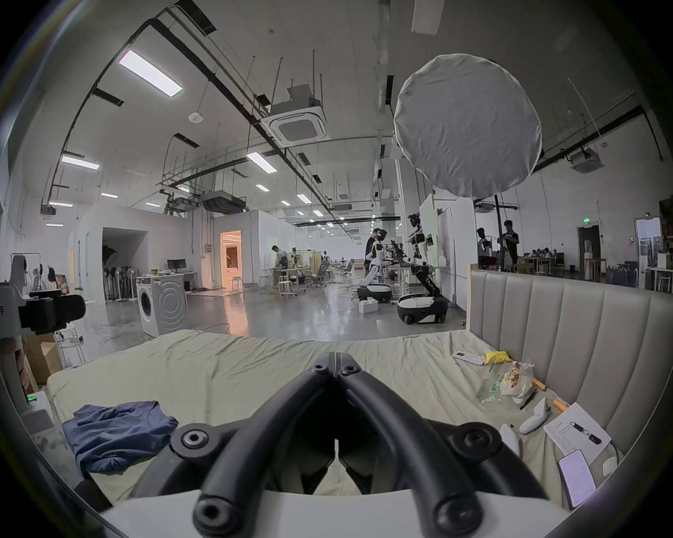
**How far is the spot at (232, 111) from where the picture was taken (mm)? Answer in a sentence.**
The spot at (232, 111) is at a depth of 4013 millimetres.

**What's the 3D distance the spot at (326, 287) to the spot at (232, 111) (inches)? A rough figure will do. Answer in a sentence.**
The straight-line distance between the spot at (326, 287) and the spot at (232, 111) is 248 inches.

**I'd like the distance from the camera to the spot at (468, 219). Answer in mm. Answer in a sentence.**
Looking through the camera, the spot at (468, 219) is about 2368 millimetres away.

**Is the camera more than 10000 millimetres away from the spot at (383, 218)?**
No

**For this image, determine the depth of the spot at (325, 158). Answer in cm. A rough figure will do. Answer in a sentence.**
Along the camera's viewing axis, the spot at (325, 158) is 728 centimetres out.

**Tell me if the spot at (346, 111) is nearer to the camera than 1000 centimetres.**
Yes

